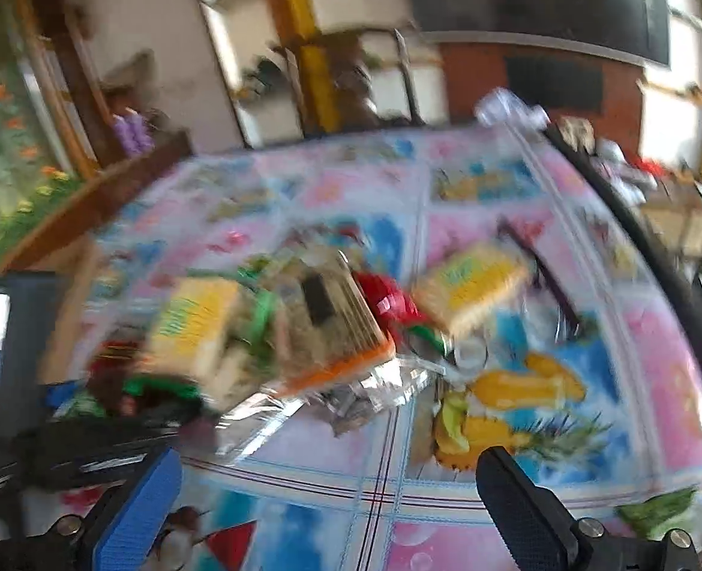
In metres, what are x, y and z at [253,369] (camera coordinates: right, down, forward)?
(-0.059, 0.050, 0.214)

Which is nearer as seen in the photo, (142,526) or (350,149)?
(142,526)

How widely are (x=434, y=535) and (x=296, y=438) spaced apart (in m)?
0.095

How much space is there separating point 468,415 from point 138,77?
1.926 meters

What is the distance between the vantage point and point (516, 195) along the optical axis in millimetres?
368

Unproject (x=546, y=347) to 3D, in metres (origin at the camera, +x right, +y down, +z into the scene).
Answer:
(0.127, 0.036, 0.212)

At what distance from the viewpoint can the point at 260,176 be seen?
0.572 meters

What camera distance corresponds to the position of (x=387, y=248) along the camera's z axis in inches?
13.14

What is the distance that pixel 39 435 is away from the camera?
110 mm

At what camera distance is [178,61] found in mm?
1459

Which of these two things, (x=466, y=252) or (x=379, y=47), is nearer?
(x=466, y=252)

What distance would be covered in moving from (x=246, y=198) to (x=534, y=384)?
0.443 m

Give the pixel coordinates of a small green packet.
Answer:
(658, 510)

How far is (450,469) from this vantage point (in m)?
0.165

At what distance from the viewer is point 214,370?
205 mm

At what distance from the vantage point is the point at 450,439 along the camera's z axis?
7.05 inches

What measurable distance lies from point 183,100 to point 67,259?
5.108 feet

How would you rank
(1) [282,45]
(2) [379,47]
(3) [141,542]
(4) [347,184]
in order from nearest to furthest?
(3) [141,542] → (4) [347,184] → (1) [282,45] → (2) [379,47]
